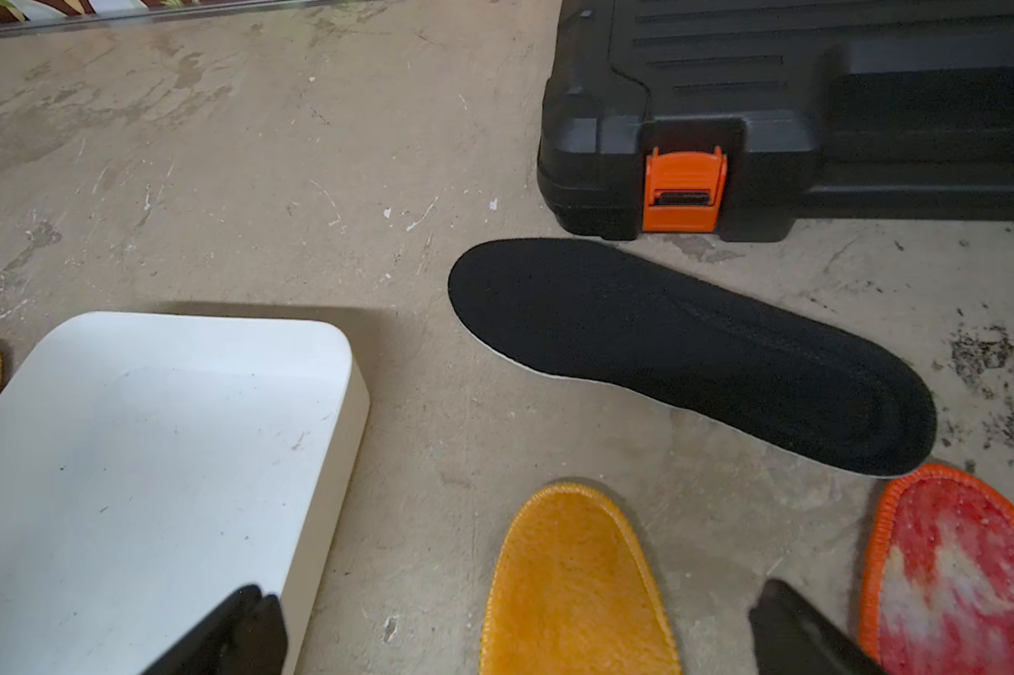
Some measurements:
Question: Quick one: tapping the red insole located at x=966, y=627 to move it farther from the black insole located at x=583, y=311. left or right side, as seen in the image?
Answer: left

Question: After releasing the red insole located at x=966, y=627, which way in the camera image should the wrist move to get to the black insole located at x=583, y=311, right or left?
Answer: left

